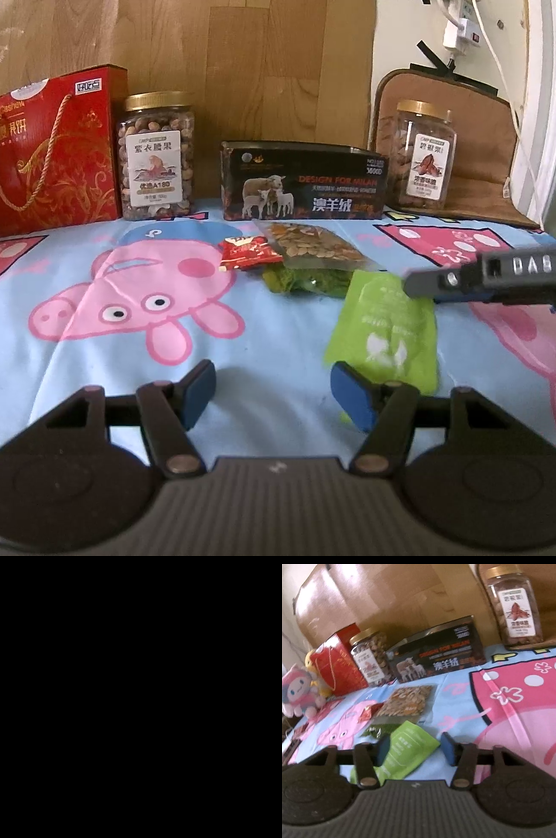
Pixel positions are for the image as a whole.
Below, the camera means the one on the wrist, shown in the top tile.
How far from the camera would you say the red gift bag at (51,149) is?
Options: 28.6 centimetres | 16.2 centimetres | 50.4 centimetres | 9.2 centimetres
28.6 centimetres

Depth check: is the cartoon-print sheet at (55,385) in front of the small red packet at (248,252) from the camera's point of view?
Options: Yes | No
Yes

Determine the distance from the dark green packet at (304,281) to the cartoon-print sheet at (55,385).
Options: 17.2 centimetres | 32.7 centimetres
17.2 centimetres

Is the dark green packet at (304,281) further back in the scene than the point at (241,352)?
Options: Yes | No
Yes

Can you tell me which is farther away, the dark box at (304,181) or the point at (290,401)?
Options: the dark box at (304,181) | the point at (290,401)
the dark box at (304,181)

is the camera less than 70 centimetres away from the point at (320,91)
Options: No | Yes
Yes

